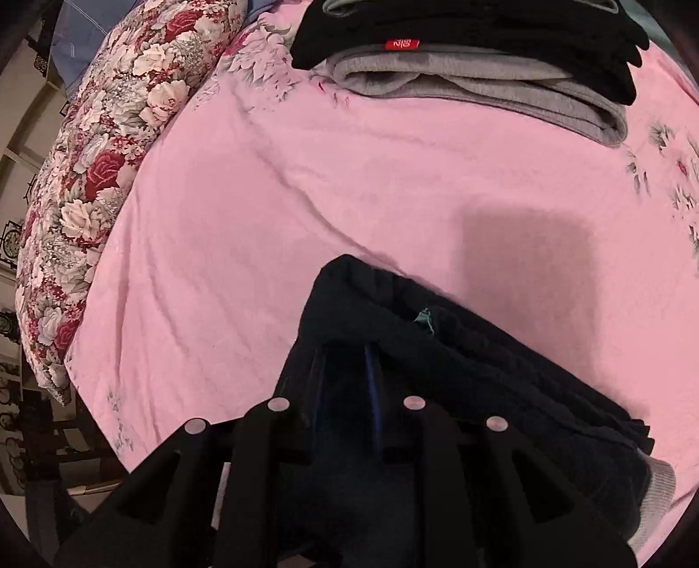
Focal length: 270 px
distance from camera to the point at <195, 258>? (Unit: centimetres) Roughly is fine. 21cm
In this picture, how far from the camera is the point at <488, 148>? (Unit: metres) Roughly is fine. 0.15m
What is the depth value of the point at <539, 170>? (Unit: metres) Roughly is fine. 0.14m
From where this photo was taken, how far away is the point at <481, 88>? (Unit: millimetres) 141mm
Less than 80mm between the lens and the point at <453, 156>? No
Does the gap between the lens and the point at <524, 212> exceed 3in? Yes
